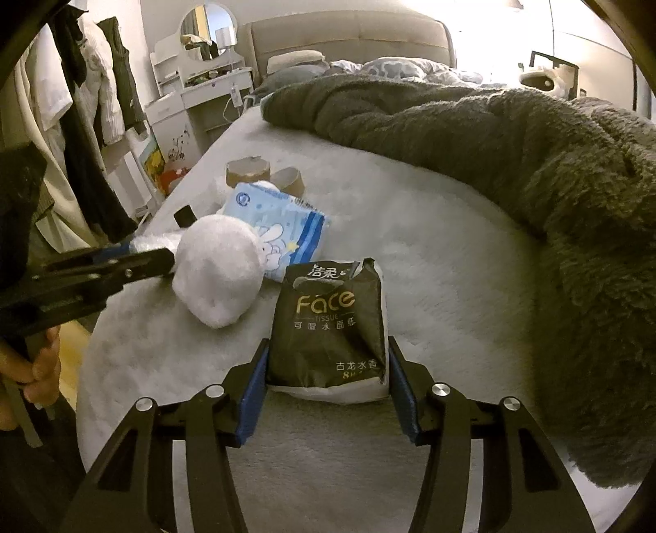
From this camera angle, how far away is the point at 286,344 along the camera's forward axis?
109 millimetres

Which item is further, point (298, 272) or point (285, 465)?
point (298, 272)

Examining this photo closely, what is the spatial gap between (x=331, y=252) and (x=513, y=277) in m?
0.136

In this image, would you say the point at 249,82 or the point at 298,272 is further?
the point at 249,82

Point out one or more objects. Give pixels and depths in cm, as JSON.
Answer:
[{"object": "black Face tissue pack", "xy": [332, 324], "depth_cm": 11.1}, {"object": "white fluffy ball", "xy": [217, 271], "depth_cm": 12.5}]

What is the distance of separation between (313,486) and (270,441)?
3.0 centimetres

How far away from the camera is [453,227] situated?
18.4 cm

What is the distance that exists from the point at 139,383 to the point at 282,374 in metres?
0.114

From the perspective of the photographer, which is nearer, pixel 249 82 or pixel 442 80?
pixel 442 80

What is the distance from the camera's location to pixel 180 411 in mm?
66

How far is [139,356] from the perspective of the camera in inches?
5.41

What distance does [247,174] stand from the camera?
0.714ft

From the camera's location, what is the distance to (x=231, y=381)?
0.082m

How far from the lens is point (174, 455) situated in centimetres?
9.0

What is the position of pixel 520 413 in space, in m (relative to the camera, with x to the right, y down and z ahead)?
(0.062, 0.044, 0.054)

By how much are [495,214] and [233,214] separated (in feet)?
0.717

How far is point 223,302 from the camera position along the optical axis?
13.2 centimetres

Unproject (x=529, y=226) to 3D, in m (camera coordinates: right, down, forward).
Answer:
(0.171, -0.041, 0.159)
